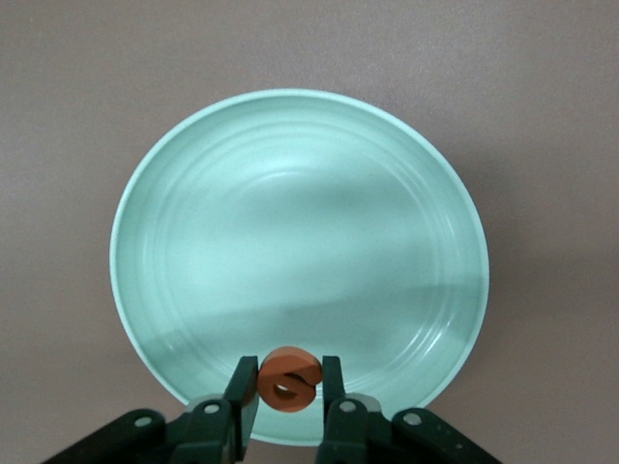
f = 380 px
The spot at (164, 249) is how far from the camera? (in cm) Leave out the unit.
21
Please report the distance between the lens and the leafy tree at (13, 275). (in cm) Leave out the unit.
not in frame
